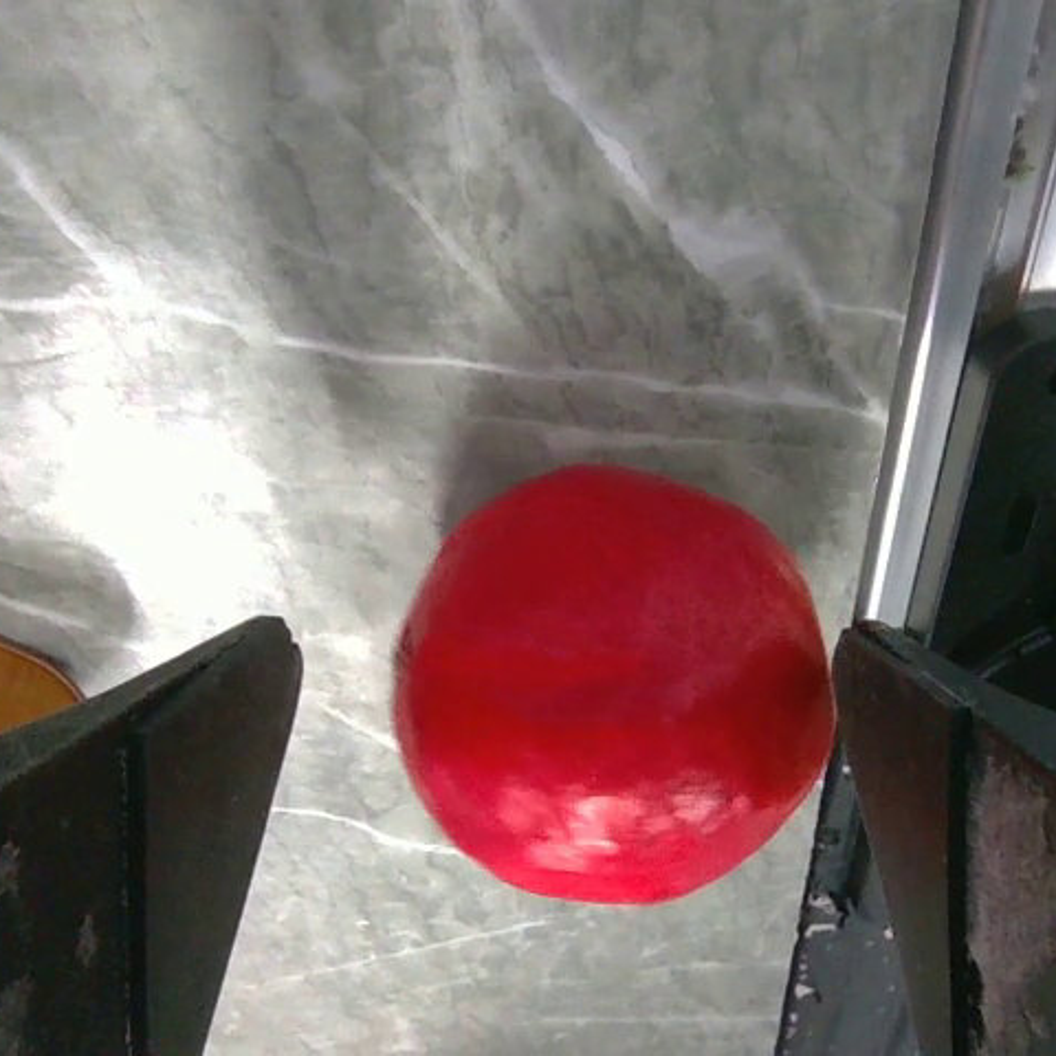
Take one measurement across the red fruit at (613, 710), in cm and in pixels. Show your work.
Real size ~ 6.8 cm
Edge pixels: (613, 469), (613, 900)
Size in the image = 900 - 469 = 431 px
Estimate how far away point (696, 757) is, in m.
0.137
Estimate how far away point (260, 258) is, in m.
0.149
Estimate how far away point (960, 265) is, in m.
0.171
